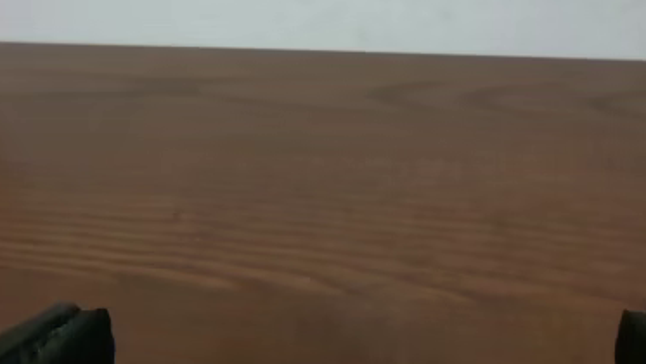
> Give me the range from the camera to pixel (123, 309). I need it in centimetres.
~33.1 centimetres
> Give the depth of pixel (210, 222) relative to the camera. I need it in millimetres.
~387 millimetres
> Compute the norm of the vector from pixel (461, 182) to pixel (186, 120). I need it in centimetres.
~24.6 centimetres
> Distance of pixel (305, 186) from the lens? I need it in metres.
~0.414 metres
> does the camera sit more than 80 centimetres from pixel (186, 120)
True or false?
false
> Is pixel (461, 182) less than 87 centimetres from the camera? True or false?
true
